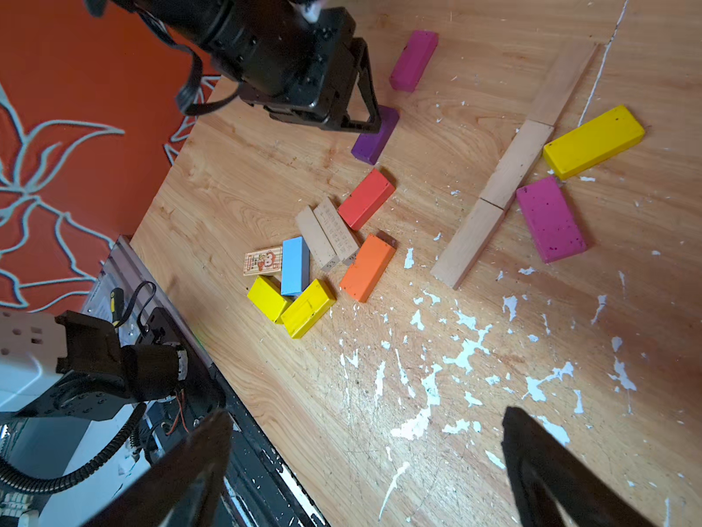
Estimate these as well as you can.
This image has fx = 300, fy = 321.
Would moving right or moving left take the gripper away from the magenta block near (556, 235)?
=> left
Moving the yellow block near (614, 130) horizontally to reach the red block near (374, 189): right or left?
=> left
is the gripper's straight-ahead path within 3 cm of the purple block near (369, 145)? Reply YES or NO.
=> NO
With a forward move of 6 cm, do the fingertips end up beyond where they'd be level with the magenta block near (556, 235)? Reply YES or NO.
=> NO
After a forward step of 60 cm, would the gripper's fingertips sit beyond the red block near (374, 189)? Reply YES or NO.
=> YES
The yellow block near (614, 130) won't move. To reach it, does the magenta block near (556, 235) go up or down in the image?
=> up
